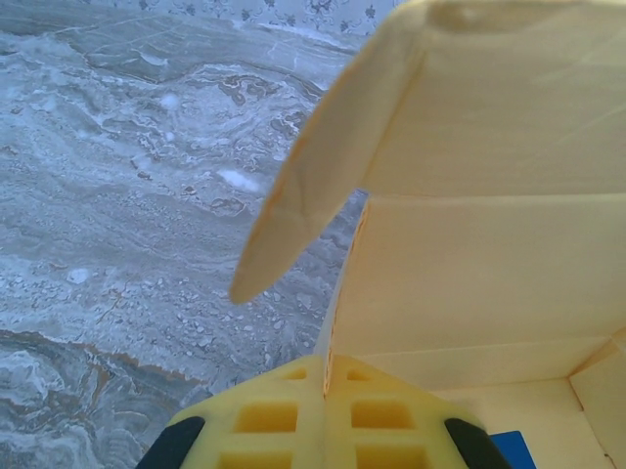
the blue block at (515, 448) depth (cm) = 15.8
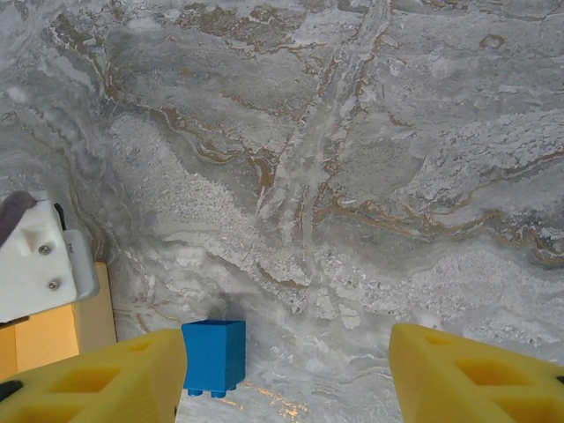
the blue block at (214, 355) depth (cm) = 20.8
